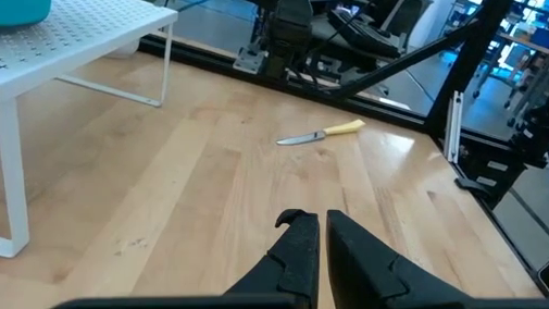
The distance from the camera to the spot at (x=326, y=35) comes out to 1.089 meters.
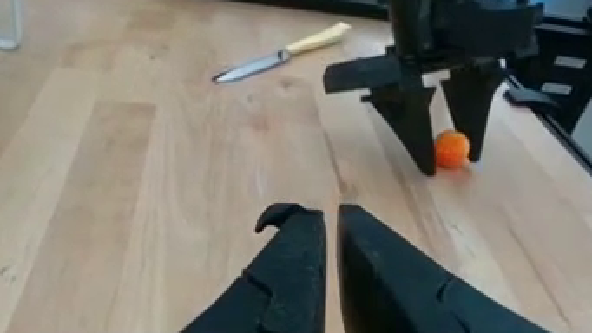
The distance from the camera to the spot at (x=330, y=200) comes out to 0.396 meters.
